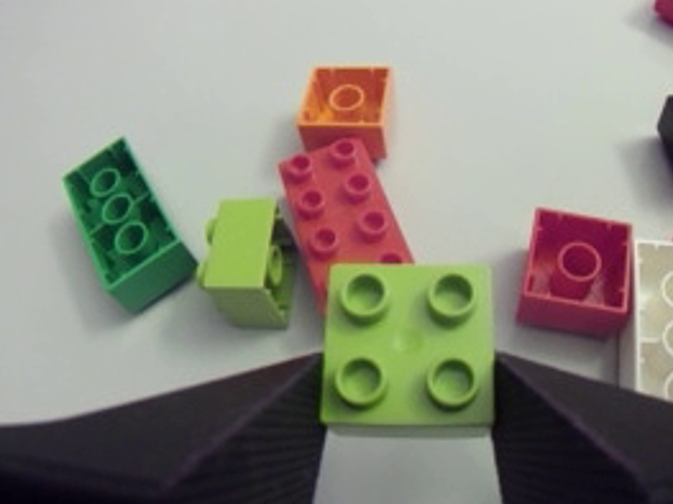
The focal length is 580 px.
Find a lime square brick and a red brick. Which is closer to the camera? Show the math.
Lime square brick: at (408, 338), depth ≈ 10.6 cm
Red brick: at (346, 211), depth ≈ 18.8 cm
Comparison: 10.6 < 18.8
Closer: lime square brick
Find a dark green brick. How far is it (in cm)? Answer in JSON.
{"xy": [129, 228], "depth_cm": 19.0}
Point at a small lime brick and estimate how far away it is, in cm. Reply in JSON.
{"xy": [246, 262], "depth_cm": 16.7}
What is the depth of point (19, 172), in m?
0.240
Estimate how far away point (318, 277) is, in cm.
17.6
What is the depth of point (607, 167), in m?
0.213
